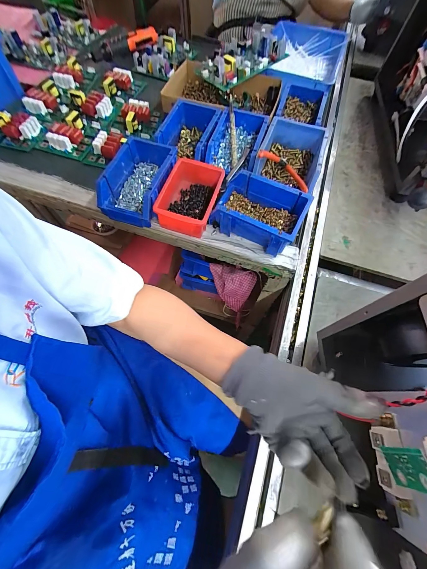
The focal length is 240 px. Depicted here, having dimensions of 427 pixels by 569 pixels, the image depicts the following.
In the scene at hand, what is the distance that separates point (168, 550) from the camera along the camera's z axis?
392mm

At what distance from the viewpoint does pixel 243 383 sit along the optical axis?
0.252 m

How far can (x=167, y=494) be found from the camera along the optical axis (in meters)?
0.427

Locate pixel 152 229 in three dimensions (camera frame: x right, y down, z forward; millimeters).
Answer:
(-119, -107, 472)

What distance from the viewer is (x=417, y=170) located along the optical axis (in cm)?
47.8

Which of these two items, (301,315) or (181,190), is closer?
(301,315)

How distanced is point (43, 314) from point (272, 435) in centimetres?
27.2

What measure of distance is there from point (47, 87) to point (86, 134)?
0.174 m

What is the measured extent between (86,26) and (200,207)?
0.845 metres

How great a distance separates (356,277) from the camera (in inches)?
19.35

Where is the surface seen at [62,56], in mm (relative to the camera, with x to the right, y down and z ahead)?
(-471, -713, 751)

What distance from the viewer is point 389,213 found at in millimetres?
539

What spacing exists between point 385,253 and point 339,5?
1.335 meters

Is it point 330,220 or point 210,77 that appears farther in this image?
point 210,77

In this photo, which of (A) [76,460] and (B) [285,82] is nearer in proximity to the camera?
(A) [76,460]

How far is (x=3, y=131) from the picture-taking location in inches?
21.28

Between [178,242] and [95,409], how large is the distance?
0.319 meters

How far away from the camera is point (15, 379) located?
21.3cm

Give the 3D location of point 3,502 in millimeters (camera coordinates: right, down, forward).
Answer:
(-195, 203, 224)

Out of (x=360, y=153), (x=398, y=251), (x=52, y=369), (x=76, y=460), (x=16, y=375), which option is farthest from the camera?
(x=360, y=153)

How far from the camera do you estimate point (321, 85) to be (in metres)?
0.581

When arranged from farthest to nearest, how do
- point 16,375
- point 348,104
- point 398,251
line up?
point 348,104
point 398,251
point 16,375

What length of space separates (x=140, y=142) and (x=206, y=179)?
0.480 feet
